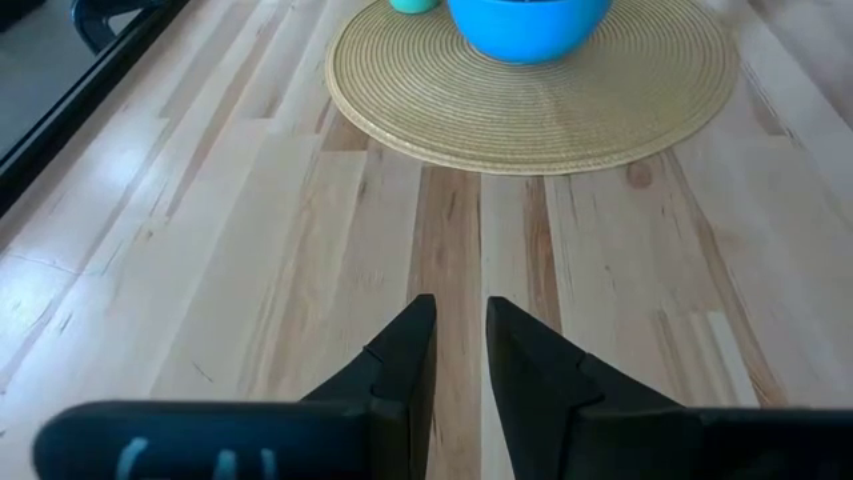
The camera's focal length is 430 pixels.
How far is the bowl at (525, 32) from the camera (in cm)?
36.4
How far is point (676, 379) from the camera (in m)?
0.214
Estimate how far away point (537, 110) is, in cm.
35.0
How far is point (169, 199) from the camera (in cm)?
32.5
